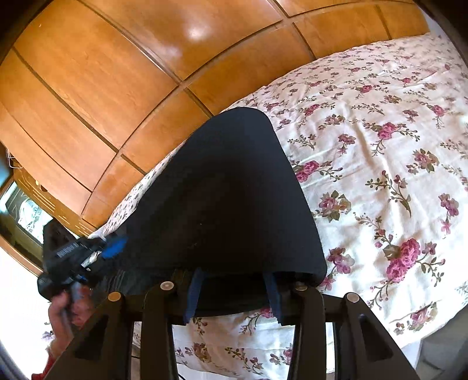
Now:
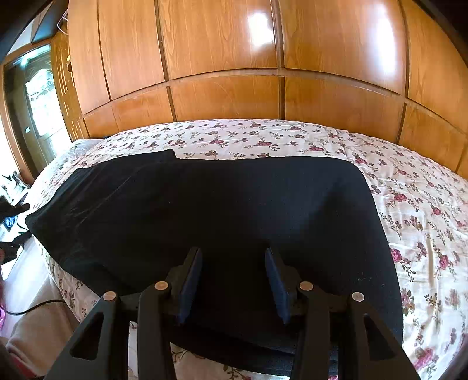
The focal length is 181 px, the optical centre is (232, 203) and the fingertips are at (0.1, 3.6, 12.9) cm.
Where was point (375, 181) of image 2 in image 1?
[285, 115]
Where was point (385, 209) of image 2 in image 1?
[296, 132]
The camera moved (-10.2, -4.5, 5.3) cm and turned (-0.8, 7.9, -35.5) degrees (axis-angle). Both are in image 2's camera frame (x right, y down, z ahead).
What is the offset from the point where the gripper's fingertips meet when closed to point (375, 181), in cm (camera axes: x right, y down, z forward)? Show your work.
Match in image 1: (285, 115)
Lens distortion: too large to triangulate
Depth ≈ 20.9 cm
Right of the camera ≈ 21.7 cm
Down from the camera ≈ -3.2 cm
Offset = (right, down, depth) - fingertips = (21.7, -3.2, 20.9) - (0.1, 3.6, 12.9) = (21.6, -6.8, 8.0) cm
Between the fingers? no
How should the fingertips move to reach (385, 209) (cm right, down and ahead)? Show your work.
Match in image 1: (296, 132)
Lens distortion: too large to triangulate
Depth ≈ 16.7 cm
Right of the camera ≈ 19.4 cm
Down from the camera ≈ 0.7 cm
Offset = (right, down, depth) - fingertips = (19.4, 0.7, 16.7) - (0.1, 3.6, 12.9) = (19.3, -2.9, 3.8) cm
Between the fingers? no
